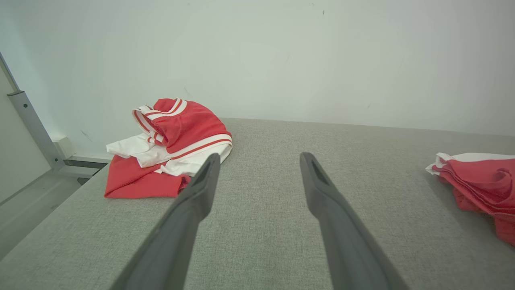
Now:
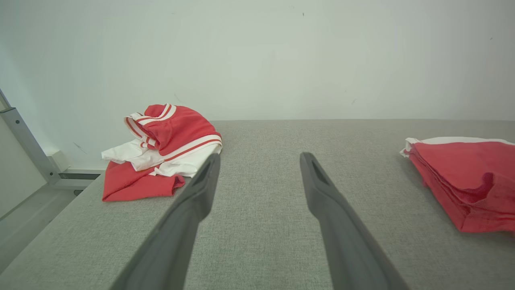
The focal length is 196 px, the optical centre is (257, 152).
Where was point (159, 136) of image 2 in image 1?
[168, 132]
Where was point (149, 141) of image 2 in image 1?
[156, 136]
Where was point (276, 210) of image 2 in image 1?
[288, 222]
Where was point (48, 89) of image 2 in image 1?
[58, 74]
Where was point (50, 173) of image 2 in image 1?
[55, 159]
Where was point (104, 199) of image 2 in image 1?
[106, 196]
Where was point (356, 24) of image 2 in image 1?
[379, 26]
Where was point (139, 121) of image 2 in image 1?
[148, 115]
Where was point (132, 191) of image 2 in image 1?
[136, 189]
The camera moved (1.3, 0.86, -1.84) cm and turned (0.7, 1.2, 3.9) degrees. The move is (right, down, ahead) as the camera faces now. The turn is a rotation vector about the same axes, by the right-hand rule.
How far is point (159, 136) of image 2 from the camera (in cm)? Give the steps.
Match in image 1: (168, 132)
Lens distortion: small
Without the rotation = (168, 132) rotated by (-0.7, -1.2, -3.9) degrees = (162, 141)
Shift in y = 141 - 136 = 5 px, too small to triangulate
Depth by eye ≈ 28.6 cm
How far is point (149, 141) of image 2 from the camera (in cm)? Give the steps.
Match in image 1: (156, 136)
Lens distortion: small
Without the rotation = (156, 136) rotated by (-0.7, -1.2, -3.9) degrees = (150, 145)
Shift in y = 145 - 141 = 4 px, too small to triangulate
Depth by eye ≈ 30.0 cm
